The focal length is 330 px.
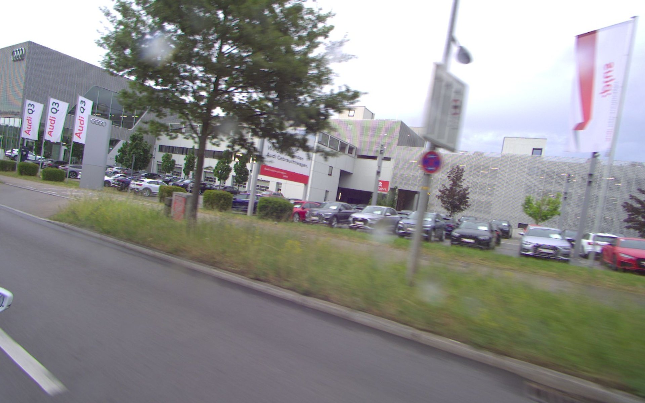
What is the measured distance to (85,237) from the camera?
865 centimetres

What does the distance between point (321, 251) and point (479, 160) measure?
5412 cm

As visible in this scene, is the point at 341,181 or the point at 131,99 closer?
the point at 131,99

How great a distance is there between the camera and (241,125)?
9.42m

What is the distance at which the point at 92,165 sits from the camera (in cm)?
2800

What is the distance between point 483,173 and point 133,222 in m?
54.5

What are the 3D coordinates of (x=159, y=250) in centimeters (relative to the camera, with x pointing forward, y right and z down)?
(753, -374, 86)

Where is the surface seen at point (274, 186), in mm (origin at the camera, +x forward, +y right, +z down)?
(57921, -8697, -4009)

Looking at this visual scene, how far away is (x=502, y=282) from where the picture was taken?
585 cm

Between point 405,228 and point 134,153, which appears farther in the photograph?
point 134,153

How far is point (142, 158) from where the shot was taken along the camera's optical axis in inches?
1350

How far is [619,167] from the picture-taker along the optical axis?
45144mm

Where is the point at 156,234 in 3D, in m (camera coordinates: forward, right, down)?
(8.74, -4.42, 0.61)

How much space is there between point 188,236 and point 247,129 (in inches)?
116

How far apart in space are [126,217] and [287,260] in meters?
6.01

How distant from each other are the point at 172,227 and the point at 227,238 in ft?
6.74

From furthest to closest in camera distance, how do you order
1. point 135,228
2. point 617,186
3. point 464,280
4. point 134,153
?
point 617,186, point 134,153, point 135,228, point 464,280

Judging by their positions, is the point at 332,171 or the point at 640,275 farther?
the point at 332,171

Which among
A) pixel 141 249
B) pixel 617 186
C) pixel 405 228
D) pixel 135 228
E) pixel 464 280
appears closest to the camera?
pixel 464 280

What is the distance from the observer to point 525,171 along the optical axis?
50.8 metres

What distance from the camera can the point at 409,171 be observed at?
6013 cm

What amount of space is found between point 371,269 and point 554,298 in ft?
10.5

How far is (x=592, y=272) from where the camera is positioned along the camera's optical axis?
1003 centimetres
